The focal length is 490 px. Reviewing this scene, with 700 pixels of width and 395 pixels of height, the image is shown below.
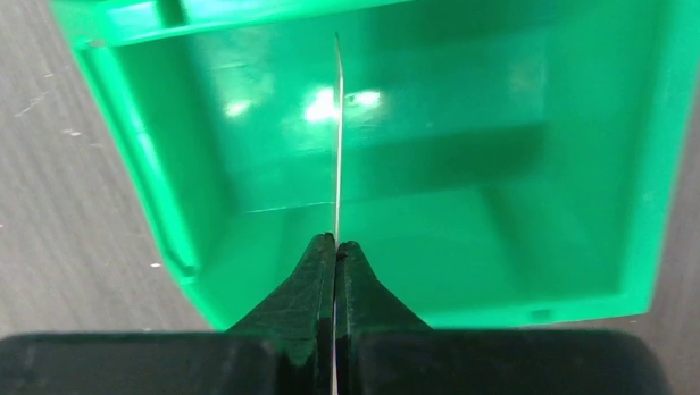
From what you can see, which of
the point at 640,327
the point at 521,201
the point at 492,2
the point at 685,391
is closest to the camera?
the point at 492,2

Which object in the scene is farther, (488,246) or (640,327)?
(640,327)

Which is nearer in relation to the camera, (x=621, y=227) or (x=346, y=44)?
(x=621, y=227)

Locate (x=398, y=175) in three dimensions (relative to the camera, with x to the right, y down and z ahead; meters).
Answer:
(0.022, -0.010, 0.223)

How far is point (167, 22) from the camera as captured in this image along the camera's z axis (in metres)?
0.113

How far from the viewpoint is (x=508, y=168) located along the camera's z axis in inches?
8.67

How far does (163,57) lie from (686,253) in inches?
10.31

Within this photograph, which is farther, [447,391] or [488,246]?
[488,246]

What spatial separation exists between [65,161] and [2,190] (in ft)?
0.126

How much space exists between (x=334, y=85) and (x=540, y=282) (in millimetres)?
109

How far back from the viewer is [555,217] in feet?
0.648

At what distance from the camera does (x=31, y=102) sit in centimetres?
20.7

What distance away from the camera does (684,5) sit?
0.385 ft

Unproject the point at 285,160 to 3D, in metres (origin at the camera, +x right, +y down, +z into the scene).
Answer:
(-0.029, -0.017, 0.222)

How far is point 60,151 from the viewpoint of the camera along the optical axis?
0.219 metres

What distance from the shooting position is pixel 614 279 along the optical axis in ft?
0.541

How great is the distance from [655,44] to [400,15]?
0.090 meters

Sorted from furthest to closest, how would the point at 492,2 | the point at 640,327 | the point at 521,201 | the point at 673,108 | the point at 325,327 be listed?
1. the point at 640,327
2. the point at 521,201
3. the point at 492,2
4. the point at 673,108
5. the point at 325,327

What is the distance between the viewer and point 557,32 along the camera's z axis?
18.7 centimetres

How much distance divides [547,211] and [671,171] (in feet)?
0.203

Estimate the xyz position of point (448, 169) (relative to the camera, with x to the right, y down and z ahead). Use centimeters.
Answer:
(4.4, -1.3, 22.2)

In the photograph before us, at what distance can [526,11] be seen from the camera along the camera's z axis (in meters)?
0.185

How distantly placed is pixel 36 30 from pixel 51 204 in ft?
0.278
